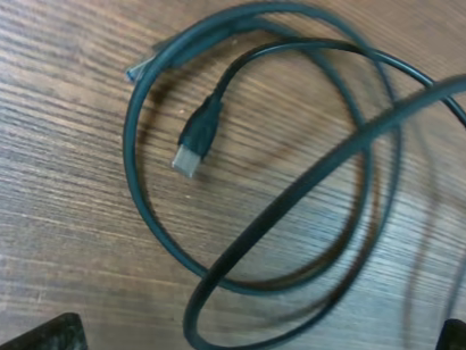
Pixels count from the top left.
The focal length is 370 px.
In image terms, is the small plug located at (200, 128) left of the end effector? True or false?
true
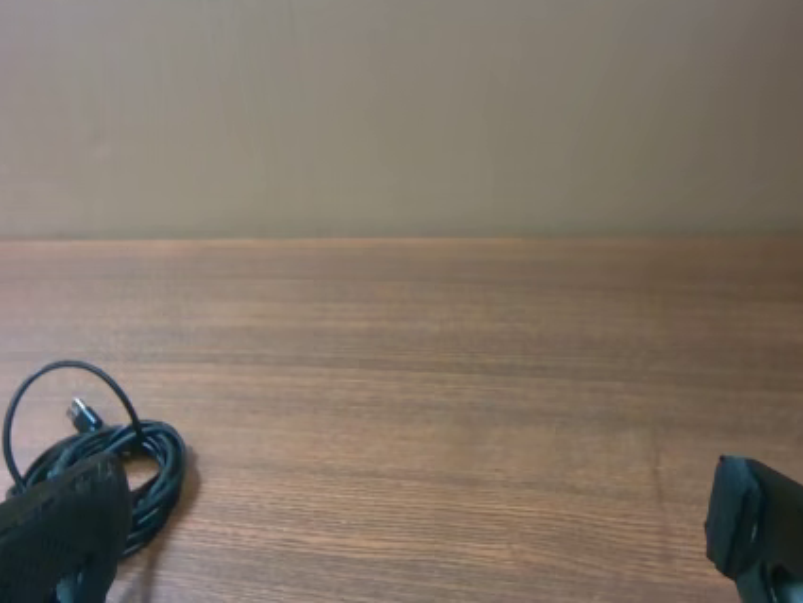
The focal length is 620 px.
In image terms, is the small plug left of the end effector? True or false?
true
